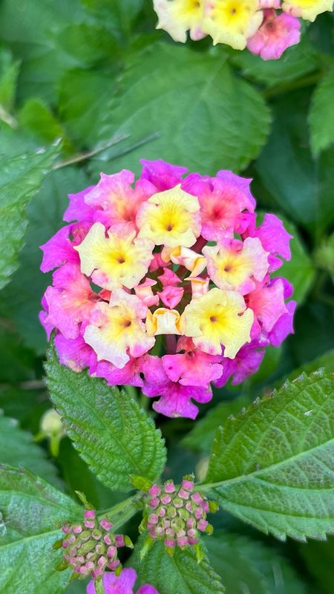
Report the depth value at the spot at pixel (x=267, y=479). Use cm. 16.1cm or so.
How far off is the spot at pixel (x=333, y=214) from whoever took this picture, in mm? That's 220mm.
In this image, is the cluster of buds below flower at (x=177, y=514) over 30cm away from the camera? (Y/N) N
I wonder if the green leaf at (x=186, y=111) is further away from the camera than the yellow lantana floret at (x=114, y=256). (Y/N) Y
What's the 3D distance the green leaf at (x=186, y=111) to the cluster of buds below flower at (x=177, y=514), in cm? The distance is about 7.9cm.
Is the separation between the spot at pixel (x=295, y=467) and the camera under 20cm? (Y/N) Y
